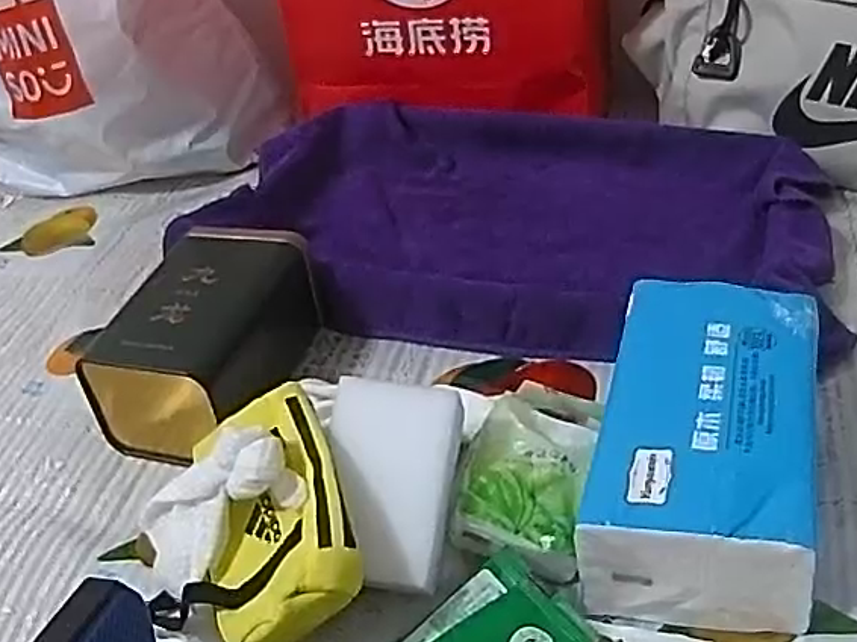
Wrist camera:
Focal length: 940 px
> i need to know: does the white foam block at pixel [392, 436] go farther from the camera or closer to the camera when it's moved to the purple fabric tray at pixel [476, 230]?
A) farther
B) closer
A
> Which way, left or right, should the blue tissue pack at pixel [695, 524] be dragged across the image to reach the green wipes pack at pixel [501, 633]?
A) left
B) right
A
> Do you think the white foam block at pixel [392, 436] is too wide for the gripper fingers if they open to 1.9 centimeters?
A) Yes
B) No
A
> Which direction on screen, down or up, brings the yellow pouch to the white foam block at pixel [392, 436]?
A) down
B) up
B
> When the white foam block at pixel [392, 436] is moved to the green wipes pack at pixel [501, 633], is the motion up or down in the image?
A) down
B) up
A
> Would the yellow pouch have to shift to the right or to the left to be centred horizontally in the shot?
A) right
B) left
A
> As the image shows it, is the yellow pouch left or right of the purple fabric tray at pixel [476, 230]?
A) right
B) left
B
